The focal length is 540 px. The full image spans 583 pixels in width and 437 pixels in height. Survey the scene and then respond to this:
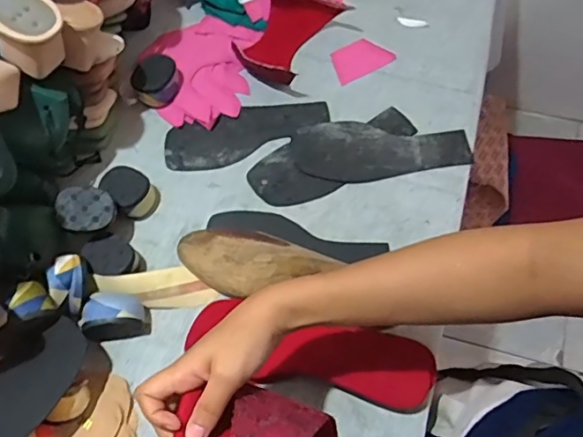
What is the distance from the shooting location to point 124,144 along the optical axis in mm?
682

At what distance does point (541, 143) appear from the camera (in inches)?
61.89

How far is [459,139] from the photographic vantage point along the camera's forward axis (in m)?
0.673

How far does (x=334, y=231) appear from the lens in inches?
24.64

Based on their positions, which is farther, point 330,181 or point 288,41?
point 288,41

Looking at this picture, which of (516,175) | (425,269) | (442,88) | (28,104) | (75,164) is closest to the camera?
(425,269)

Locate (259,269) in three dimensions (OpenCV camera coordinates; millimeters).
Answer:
(-33, 52, 554)

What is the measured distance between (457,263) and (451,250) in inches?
0.44

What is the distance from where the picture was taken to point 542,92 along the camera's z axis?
5.217 ft

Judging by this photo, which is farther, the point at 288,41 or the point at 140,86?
the point at 288,41

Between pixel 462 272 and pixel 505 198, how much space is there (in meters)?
1.035

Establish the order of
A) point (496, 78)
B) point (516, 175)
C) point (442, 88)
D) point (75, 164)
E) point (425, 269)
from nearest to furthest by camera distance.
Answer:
1. point (425, 269)
2. point (75, 164)
3. point (442, 88)
4. point (516, 175)
5. point (496, 78)

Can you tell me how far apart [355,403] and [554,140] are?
4.366 feet

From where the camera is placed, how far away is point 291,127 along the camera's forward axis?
68.6 centimetres

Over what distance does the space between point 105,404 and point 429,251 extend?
36.3 centimetres

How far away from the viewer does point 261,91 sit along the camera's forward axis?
0.716 metres

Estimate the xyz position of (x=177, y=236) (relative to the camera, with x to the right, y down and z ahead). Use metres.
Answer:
(-0.134, 0.021, 0.632)

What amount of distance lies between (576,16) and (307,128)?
113.4cm

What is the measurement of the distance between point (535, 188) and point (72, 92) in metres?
1.161

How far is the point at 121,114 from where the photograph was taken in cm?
69.7

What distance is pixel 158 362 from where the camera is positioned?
0.561 m

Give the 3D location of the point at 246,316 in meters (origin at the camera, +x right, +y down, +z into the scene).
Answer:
(-0.033, 0.071, 0.390)

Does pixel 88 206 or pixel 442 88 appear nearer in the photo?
pixel 88 206
